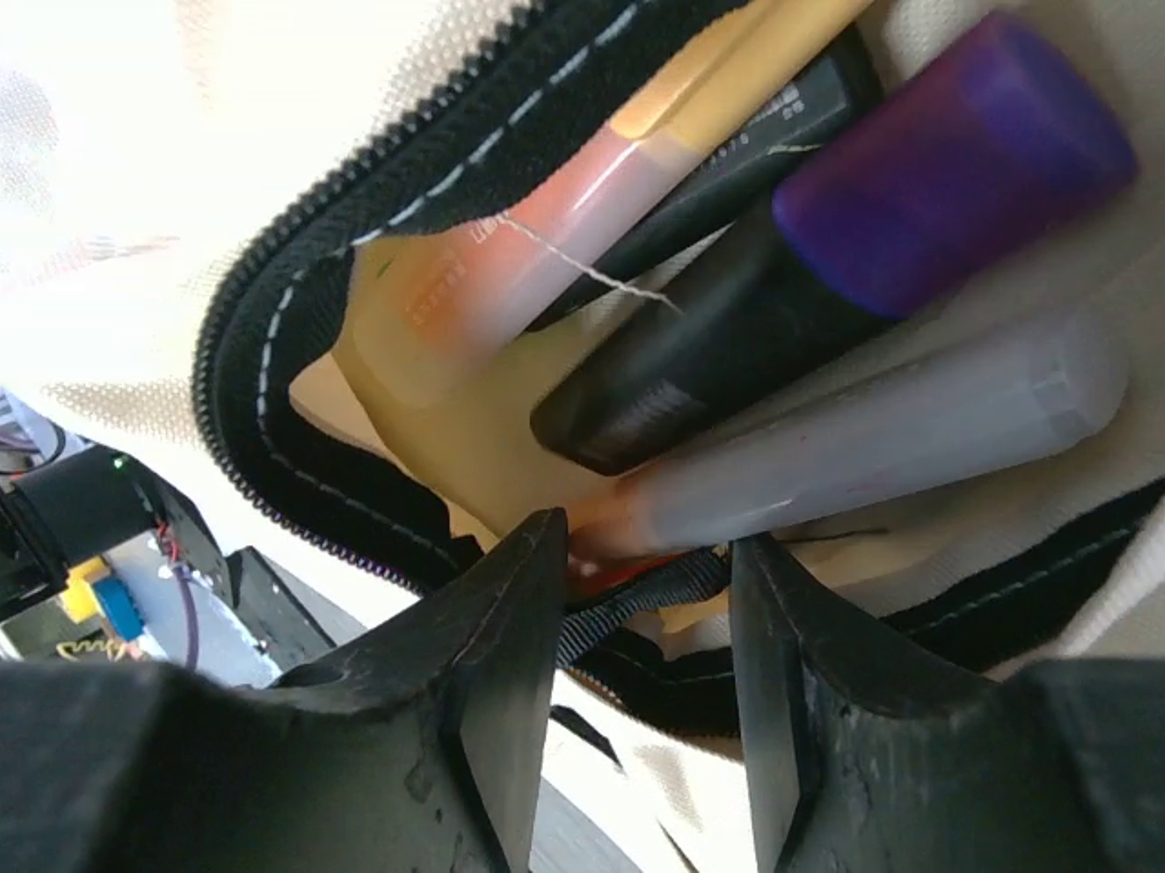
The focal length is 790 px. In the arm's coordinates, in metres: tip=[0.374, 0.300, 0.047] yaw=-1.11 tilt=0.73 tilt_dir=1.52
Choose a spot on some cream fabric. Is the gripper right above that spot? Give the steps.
Cream fabric: pixel (124, 126)
Going straight down, the gripper lands at: (641, 528)
Offset right in the picture: about -0.120 m
Offset up in the picture: about 0.063 m
Picture right, in the arm's axes = (cos(yaw), sin(yaw)) = (cos(-1.11), sin(-1.11)) = (0.445, -0.896)
Picture up, in the arm's axes = (-sin(yaw), cos(yaw)) = (0.896, 0.445)
Move = offset right * picture right + offset up * picture up = -0.120 * (0.445, -0.896) + 0.063 * (0.896, 0.445) = (0.003, 0.136) m
Target = tip + move = (0.374, 0.300) + (0.003, 0.136) = (0.377, 0.436) m
Length of the move = sqrt(0.003^2 + 0.136^2) = 0.136 m
Lined up (within 0.02 m)? 0.136 >= 0.02, so no
